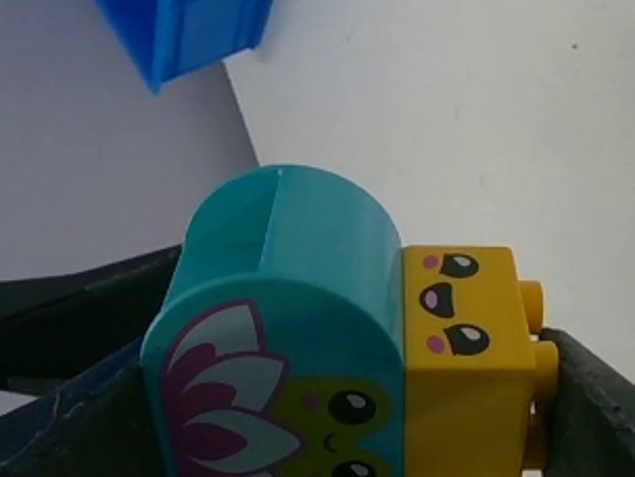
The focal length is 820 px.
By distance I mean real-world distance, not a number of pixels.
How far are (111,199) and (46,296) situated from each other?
1.653ft

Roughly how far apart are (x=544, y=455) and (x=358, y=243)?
46 millimetres

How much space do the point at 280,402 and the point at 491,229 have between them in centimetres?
34.8

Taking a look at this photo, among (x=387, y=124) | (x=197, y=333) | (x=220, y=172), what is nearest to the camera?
(x=197, y=333)

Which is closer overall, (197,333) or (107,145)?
(197,333)

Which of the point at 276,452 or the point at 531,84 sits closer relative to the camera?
the point at 276,452

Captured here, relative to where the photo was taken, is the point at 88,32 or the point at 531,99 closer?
the point at 531,99

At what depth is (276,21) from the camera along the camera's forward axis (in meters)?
0.562

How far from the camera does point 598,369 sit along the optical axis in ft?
0.384

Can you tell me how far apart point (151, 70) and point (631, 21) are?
0.352 metres

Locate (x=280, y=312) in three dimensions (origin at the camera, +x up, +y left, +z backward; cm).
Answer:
(-1.0, 0.5, -11.6)

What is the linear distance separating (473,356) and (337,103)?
0.434 m

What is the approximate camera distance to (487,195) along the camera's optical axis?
0.444m

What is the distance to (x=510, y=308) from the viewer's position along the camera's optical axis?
129mm

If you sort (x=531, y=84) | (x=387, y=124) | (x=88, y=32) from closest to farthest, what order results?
(x=531, y=84) < (x=387, y=124) < (x=88, y=32)

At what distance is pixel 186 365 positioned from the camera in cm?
12.2

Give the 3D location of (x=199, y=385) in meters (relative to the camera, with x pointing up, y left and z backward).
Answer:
(-0.022, 0.017, -0.124)

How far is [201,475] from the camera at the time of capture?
0.438 feet

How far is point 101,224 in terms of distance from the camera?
0.687 m

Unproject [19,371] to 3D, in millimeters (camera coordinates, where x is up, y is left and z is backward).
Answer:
(-32, 71, -204)

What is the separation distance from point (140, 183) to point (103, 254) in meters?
0.066

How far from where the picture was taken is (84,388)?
0.114 m

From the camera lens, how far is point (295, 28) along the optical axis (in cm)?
54.4
